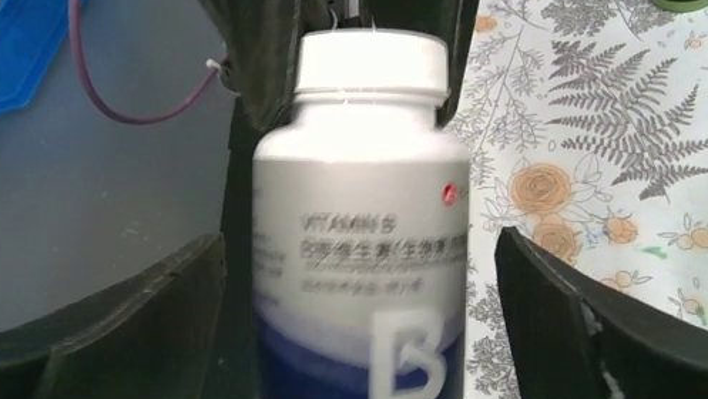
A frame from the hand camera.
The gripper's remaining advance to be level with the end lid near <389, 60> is 1.0 centimetres.
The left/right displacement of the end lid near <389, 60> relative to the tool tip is 0.6 centimetres to the right.
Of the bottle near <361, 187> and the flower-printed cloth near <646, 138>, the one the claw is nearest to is the bottle.
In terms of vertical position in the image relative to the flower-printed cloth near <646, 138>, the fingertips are further down.
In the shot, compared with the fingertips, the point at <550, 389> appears lower.
